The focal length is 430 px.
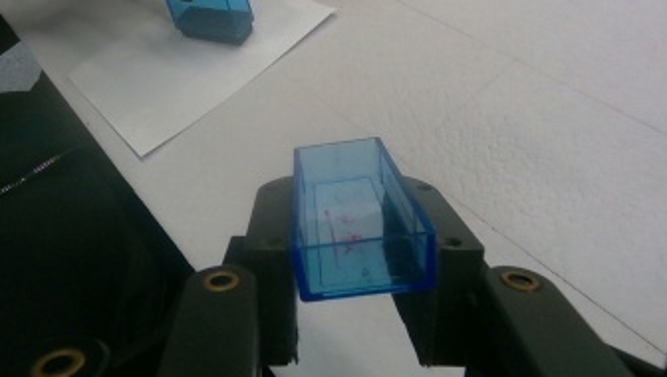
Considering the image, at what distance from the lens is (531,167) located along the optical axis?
0.675ft

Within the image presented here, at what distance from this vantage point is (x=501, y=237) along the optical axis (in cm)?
18.9

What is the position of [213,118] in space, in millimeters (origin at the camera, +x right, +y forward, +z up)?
(-69, 243, 40)

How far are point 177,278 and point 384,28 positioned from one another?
0.619 ft

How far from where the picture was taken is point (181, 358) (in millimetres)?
54

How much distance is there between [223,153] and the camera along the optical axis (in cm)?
22.8

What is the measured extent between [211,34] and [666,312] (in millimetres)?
268

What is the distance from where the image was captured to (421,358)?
8.3 cm

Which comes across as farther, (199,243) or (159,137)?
(159,137)

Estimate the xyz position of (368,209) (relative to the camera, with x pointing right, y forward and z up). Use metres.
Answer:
(0.007, 0.094, -0.005)

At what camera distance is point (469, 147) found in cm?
21.5

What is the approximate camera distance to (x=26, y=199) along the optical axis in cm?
22.8

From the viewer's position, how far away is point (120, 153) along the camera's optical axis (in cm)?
23.6

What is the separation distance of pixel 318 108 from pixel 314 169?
0.389 feet

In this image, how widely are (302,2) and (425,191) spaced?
232 mm

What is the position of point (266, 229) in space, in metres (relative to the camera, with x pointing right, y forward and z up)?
(-0.013, 0.084, -0.008)

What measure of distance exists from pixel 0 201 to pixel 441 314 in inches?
9.93

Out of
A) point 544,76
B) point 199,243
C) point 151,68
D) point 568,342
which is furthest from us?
point 151,68

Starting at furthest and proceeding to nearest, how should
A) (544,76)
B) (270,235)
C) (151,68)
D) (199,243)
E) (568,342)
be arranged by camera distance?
(151,68) → (544,76) → (199,243) → (270,235) → (568,342)

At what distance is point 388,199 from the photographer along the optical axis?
0.10m

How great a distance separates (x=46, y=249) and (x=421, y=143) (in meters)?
0.20

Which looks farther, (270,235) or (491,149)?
(491,149)

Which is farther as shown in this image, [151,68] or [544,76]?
[151,68]
